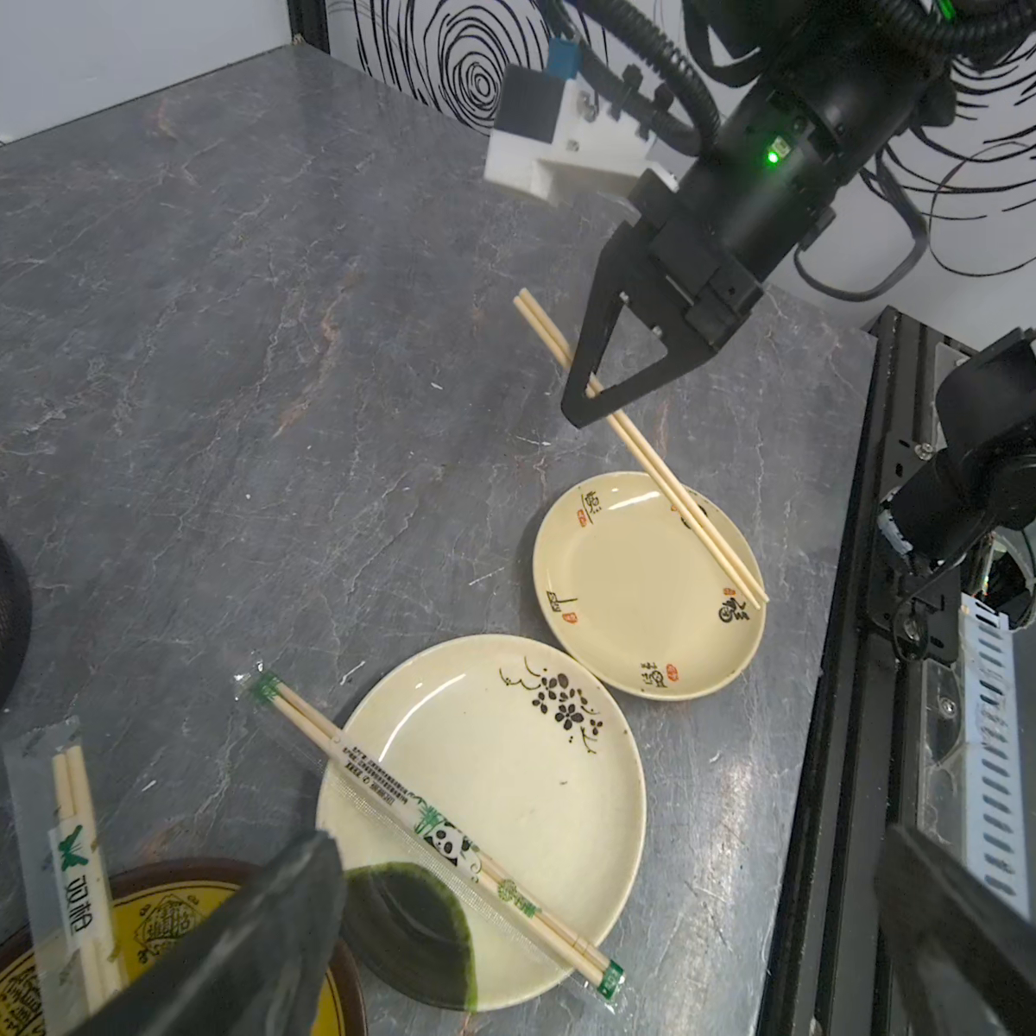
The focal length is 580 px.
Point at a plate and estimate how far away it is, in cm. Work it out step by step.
Position in the image: (617, 620)
Opposite edges: (555, 502), (716, 689)
Apparent span = sqrt((716 - 555)**2 + (689 - 502)**2) = 247 px
Physical span ~ 14.5 cm
Distance from the camera = focal length * physical span / apparent span = 580 * 14.5 / 247 = 34.0 cm
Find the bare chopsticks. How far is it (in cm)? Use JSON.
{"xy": [688, 511], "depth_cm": 34.3}
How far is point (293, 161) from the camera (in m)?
0.521
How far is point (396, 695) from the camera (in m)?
0.289
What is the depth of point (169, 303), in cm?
40.1
